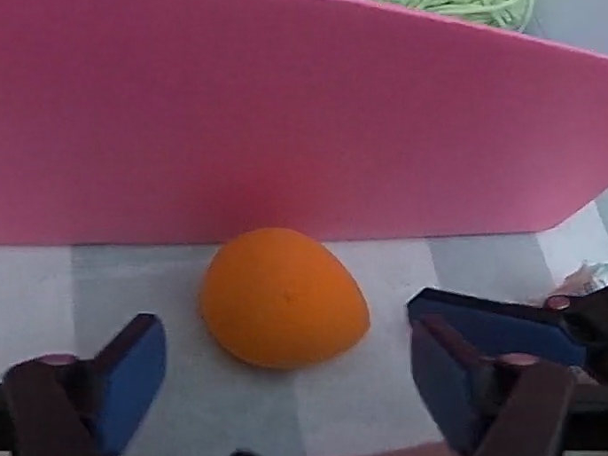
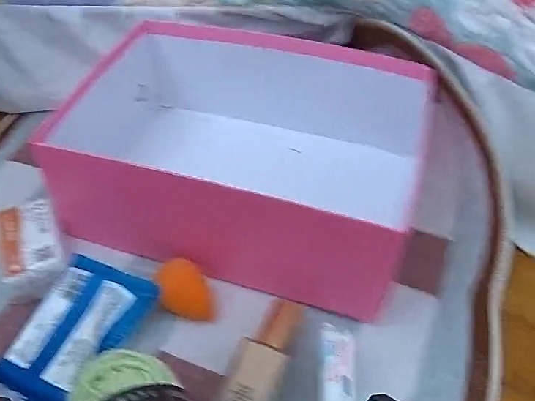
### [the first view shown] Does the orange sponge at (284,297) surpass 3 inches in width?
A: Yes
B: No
B

